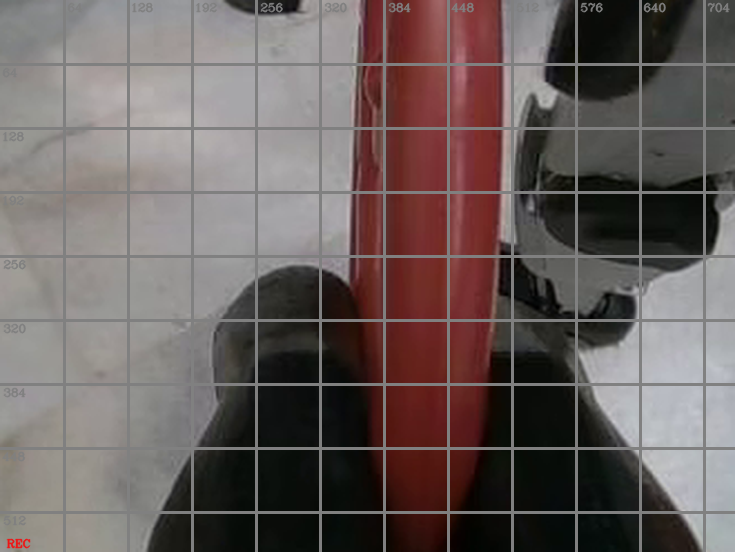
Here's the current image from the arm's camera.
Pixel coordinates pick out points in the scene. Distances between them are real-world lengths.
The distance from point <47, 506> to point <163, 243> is 244 mm.
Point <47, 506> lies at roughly 752 mm from the camera.
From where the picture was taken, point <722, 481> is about 819 mm away.
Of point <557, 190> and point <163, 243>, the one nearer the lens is point <557, 190>.
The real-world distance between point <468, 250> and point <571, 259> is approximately 399 mm.
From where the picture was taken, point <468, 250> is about 65 mm away.
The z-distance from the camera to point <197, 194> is 806 mm.
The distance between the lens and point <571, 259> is 452 mm.
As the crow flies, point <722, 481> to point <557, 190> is 520 mm.
